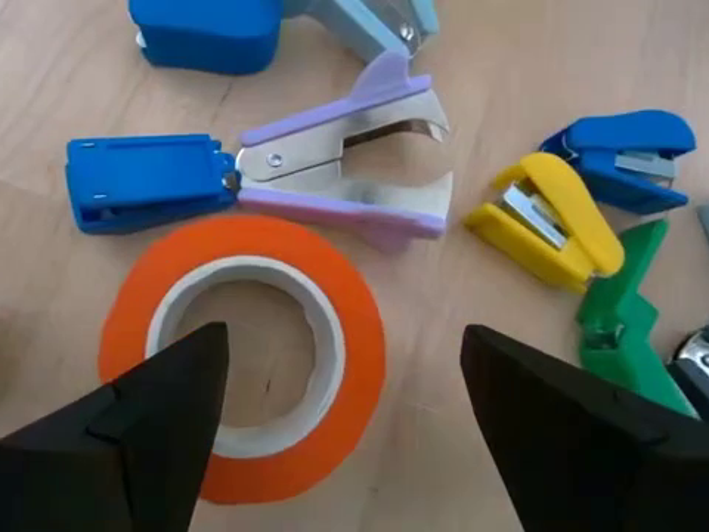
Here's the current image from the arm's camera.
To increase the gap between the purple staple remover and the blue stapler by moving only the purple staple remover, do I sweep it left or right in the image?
right
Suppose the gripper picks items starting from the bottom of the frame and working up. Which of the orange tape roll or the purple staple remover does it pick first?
the orange tape roll
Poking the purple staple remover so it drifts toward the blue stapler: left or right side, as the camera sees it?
right
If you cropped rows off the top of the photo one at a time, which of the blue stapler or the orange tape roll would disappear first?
the blue stapler
